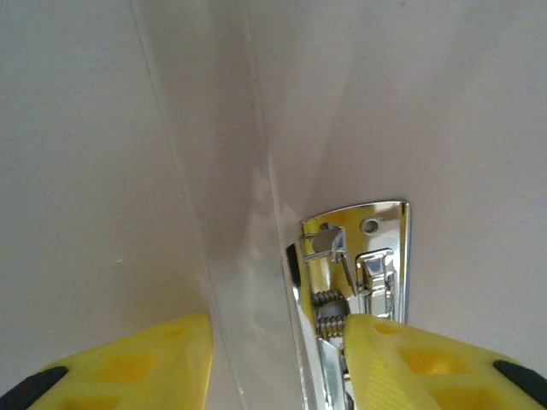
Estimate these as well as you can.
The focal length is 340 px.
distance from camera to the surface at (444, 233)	3.9 inches
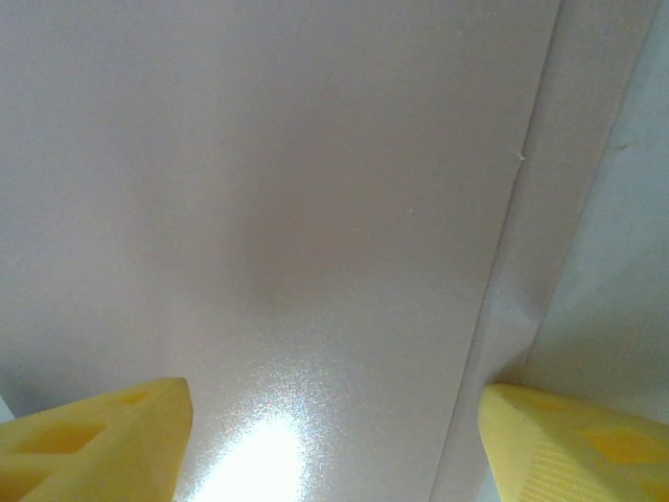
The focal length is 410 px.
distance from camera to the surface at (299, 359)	4.6 inches
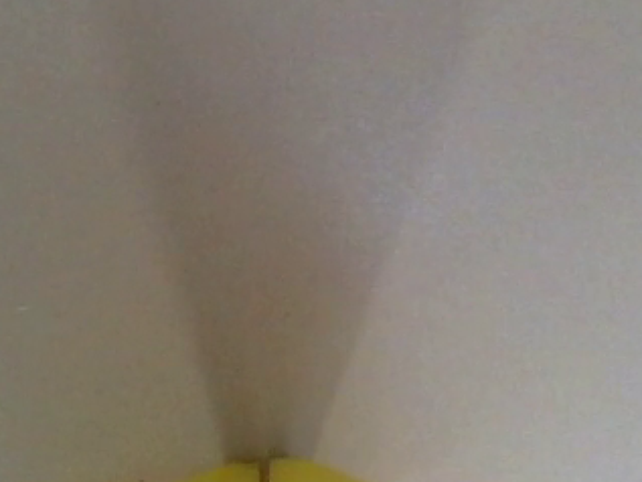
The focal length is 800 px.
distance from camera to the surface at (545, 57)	2.9 inches
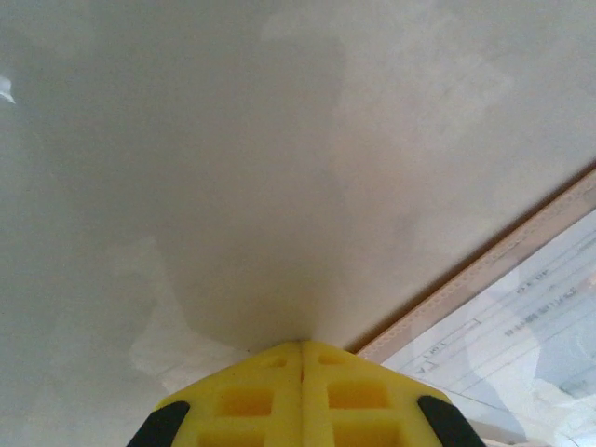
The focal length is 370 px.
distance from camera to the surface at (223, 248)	2.6 inches
